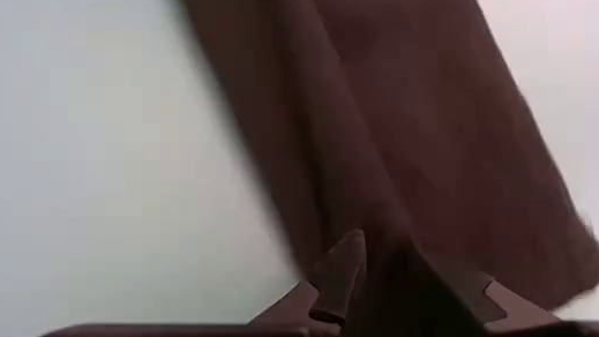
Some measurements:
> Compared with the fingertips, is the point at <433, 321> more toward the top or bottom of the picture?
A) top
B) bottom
B)
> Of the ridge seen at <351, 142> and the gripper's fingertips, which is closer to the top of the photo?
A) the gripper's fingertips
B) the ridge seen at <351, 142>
B)
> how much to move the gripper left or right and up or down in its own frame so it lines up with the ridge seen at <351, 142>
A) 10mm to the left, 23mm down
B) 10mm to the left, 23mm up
B)
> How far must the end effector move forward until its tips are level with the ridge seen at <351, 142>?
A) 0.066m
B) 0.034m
B)
